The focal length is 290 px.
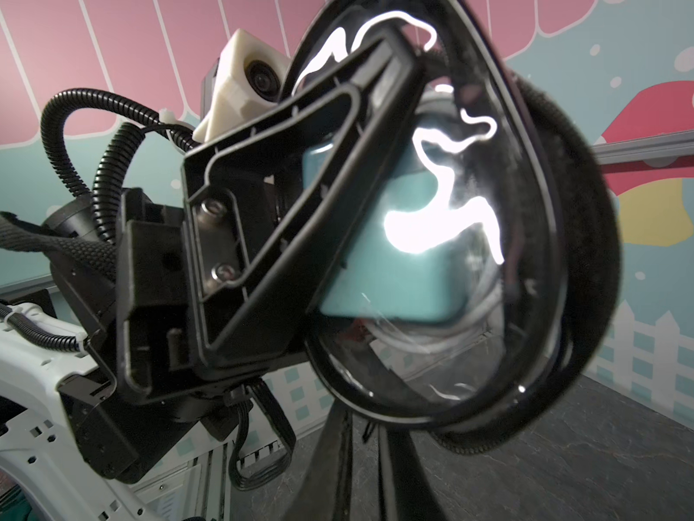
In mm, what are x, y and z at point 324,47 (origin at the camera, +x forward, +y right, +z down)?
(84, -6, -58)

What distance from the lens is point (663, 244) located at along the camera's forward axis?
0.448m

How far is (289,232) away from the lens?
71 mm

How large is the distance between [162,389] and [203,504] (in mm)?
616

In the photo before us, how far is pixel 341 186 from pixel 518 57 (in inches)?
29.28

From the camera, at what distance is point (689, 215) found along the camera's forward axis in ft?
1.350

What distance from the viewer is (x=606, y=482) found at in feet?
1.342

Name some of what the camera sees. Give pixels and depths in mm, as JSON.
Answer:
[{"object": "teal charger", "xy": [392, 270], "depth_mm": 69}]

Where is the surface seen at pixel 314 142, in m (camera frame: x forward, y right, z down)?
(0.081, -0.009, -0.031)

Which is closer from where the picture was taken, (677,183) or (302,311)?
(302,311)

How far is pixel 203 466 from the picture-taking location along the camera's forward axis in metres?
0.616

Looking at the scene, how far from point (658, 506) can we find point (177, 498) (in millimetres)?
752

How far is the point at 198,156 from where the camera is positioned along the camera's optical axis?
95mm

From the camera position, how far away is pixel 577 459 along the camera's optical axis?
0.446m

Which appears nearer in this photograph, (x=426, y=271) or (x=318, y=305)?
(x=426, y=271)

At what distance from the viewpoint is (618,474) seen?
0.413 m

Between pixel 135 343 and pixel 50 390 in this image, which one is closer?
pixel 135 343

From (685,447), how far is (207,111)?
0.724 metres
